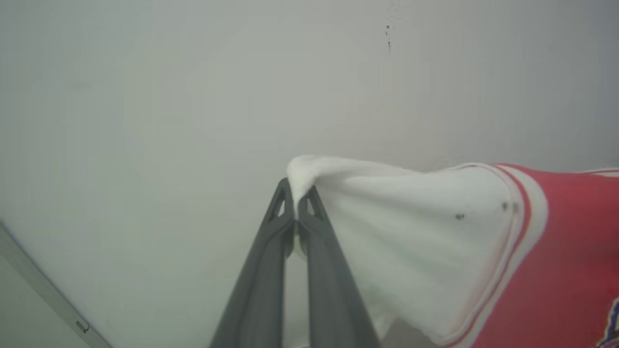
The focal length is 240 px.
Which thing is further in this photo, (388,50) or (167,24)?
(388,50)

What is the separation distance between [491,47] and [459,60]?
0.07 metres

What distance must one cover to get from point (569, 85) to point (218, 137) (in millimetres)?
742

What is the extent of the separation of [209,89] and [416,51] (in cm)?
37.9

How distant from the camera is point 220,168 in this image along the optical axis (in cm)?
44.9

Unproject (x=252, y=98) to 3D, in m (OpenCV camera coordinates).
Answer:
(-0.095, -0.118, 0.410)

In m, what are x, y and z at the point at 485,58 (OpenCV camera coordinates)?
(0.357, -0.219, 0.461)

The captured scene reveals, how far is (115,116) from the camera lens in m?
0.38

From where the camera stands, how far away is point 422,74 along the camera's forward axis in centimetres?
45.2

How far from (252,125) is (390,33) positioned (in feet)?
0.97

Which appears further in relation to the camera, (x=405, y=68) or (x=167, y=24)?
(x=405, y=68)

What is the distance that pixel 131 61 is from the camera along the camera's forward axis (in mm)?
370

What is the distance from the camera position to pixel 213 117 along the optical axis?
1.342ft

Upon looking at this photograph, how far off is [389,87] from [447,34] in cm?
14.9

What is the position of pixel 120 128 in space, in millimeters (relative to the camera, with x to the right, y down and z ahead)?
(-310, -64, 385)

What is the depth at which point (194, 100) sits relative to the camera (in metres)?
0.40

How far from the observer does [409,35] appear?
42.6 cm

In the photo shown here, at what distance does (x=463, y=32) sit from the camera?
17.29 inches

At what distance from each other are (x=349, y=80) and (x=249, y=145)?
0.715 feet

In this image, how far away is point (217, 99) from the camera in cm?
40.2
